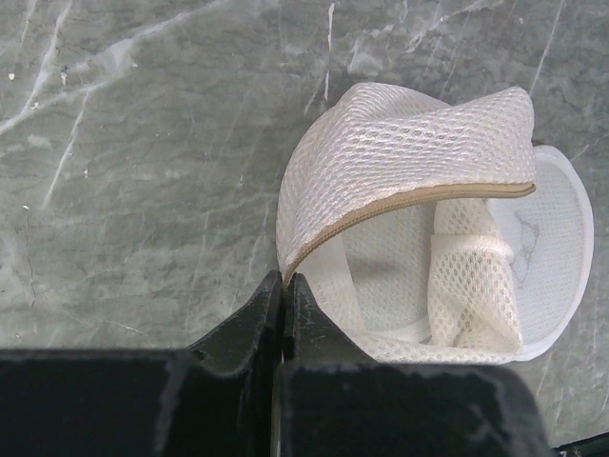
Please tell me the depth of the point at column 159, row 68 as seen from the camera.
8 in.
The point at column 420, row 138 — depth?
6 in.
dist the point at column 605, row 382 to the point at column 463, row 312?
11 in.
Report the depth value at the point at column 407, row 77.
11 in.
Estimate how far from the lens the point at column 605, row 382 is.
15 in.
For the log: distance between the point at column 420, row 138 and the point at column 407, row 77?
5 in.
Report the depth value at the point at column 426, row 69.
11 in.
Distance of the point at column 140, row 249 from the lens?
8 in.
